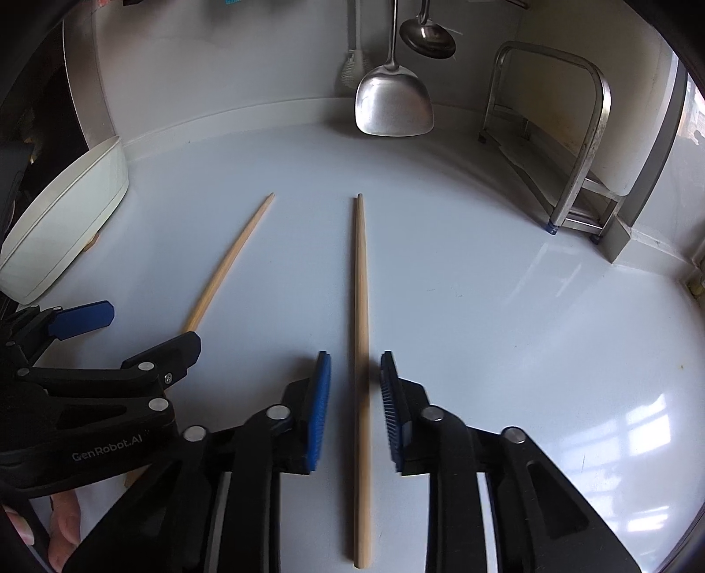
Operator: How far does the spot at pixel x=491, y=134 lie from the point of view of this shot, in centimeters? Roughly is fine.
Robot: 28 cm, roughly.
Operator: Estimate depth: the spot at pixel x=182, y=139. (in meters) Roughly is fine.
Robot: About 0.34 m from the camera.
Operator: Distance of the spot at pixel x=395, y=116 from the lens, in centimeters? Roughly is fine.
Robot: I'd estimate 26 cm.
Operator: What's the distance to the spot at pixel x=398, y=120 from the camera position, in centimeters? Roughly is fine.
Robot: It's about 27 cm away.
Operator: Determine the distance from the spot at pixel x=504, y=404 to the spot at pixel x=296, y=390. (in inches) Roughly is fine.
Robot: Looks like 4 in.
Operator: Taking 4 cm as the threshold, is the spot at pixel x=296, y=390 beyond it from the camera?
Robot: yes
